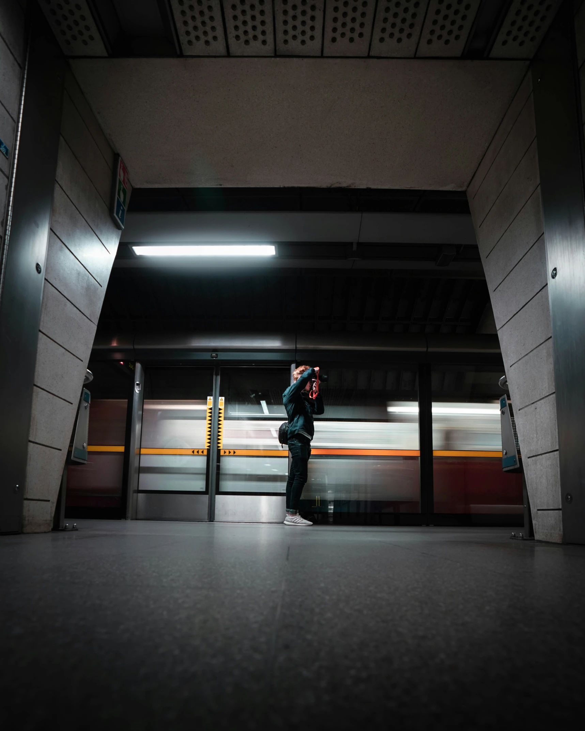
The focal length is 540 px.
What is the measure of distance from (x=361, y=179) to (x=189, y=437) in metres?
5.05

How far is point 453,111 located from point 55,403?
11.2 feet

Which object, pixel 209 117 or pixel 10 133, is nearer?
pixel 10 133

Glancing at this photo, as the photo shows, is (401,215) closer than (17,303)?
No

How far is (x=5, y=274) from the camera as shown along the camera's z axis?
279cm

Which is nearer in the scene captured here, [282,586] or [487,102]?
[282,586]

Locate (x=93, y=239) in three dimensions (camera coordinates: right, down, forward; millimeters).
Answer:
(-1470, -926, 3984)

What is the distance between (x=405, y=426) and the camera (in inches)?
323

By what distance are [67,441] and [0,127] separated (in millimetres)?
1918

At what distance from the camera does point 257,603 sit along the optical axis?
93 cm

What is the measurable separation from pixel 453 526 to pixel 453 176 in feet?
16.4

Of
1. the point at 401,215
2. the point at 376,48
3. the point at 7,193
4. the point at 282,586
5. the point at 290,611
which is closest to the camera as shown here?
the point at 290,611

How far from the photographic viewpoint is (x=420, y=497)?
7.87m

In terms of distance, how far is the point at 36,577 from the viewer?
120 cm

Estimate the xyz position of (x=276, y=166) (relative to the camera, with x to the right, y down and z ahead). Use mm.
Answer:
(-132, -1650, 4469)

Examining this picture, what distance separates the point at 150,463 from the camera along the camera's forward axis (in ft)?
27.0

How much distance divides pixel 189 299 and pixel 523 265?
590 cm

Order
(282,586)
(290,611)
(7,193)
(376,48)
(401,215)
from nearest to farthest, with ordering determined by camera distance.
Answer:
(290,611)
(282,586)
(7,193)
(376,48)
(401,215)

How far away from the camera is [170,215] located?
215 inches

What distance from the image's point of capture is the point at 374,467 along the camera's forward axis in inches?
317

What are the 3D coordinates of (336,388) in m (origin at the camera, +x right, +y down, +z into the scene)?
(0.69, 0.36, 8.44)

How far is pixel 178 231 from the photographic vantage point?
5.70m

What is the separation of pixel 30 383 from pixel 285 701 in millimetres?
2992
